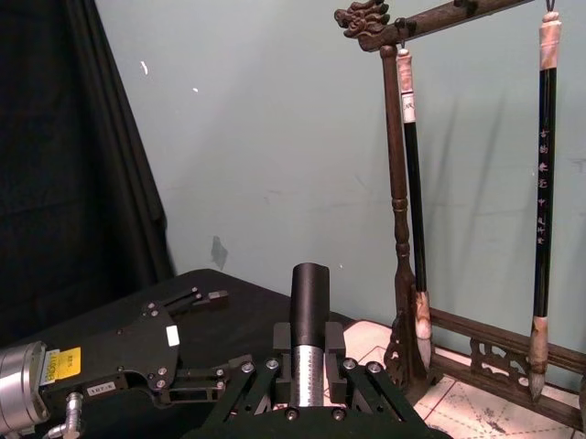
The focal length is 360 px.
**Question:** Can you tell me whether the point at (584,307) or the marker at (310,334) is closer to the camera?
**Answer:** The point at (584,307) and the marker at (310,334) differ in depth, and the closer of them is the marker at (310,334).

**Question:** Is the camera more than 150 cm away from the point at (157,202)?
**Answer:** No

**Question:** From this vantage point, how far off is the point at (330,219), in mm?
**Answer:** The camera sees the point at (330,219) at a depth of 506 mm.

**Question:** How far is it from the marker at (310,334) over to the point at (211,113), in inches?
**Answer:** Straight-line distance, the marker at (310,334) to the point at (211,113): 21.4 in.

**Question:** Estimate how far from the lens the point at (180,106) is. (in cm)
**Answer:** The range from the camera to the point at (180,106) is 68.7 cm.

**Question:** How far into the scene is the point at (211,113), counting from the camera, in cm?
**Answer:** Seen from the camera, the point at (211,113) lies at a depth of 62.6 cm.

